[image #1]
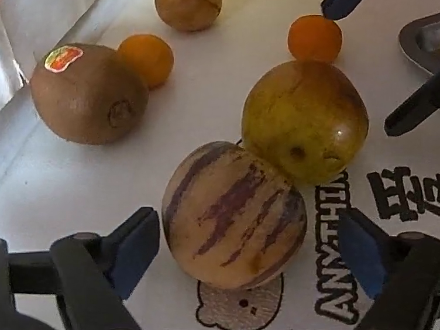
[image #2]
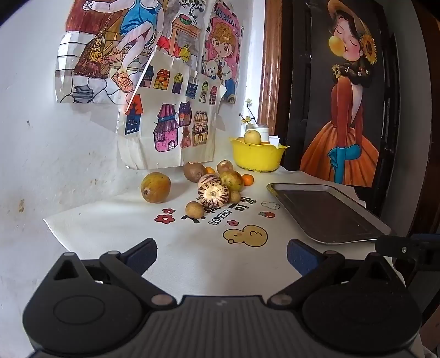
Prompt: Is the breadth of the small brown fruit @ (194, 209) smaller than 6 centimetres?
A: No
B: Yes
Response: B: Yes

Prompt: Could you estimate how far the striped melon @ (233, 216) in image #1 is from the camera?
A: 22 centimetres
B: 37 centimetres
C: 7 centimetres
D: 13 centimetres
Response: D: 13 centimetres

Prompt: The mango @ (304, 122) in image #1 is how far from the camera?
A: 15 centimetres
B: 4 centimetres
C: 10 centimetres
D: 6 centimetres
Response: A: 15 centimetres

